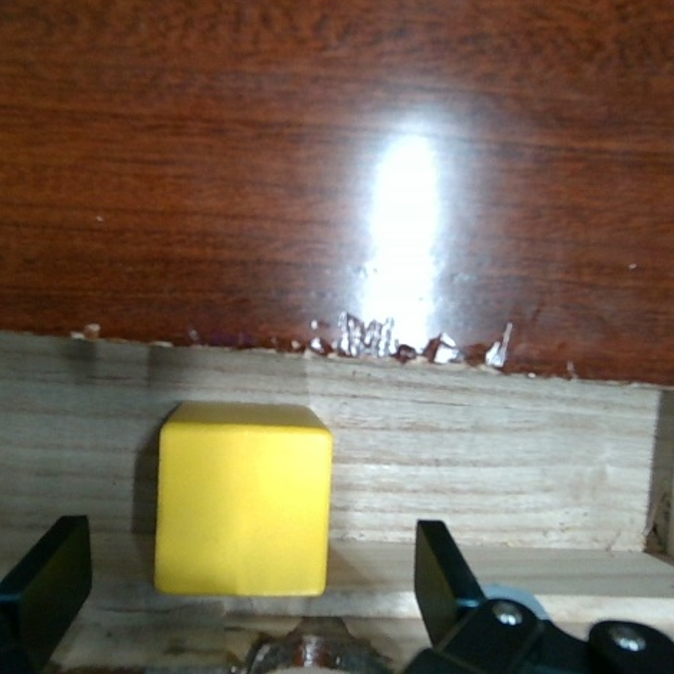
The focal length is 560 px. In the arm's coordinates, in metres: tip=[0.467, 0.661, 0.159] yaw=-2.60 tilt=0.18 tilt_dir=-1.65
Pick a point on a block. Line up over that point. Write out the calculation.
Block: pixel (244, 466)
Spot straight below the gripper: (258, 534)
Error right in the image ≈ -0.003 m
Error up in the image ≈ 0.022 m
Image right, in the arm's axes = (cos(yaw), sin(yaw)) = (cos(-2.60), sin(-2.60)) = (-0.857, -0.516)
Image up, in the arm's axes = (-sin(yaw), cos(yaw)) = (0.516, -0.857)
Move = error right · image right + error up · image up = -0.003 · (-0.857, -0.516) + 0.022 · (0.516, -0.857) = (0.014, -0.017) m
Goal = tip + move = (0.467, 0.661) + (0.014, -0.017) = (0.481, 0.644) m
Distance to move = √(0.014² + (-0.017)²) = 0.022 m
Lined up already (within 0.02 m)? 0.022 ≥ 0.02, so no
